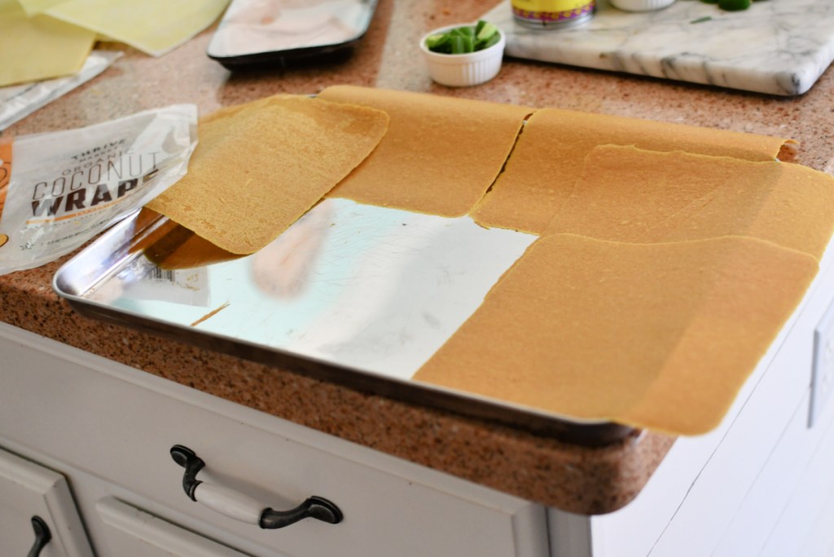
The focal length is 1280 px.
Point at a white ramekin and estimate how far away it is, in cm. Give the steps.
Location: (463, 63)
Edges: (426, 62), (500, 63)
Apparent size = sqrt((500 - 426)^2 + (63 - 62)^2) = 74 px
Physical size: about 7.5 cm
Depth = focal length * physical size / apparent size = 1280 * 7.5 / 74 = 129.7 cm
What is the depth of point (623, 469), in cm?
83.7
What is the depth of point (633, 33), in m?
1.308
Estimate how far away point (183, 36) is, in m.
1.586
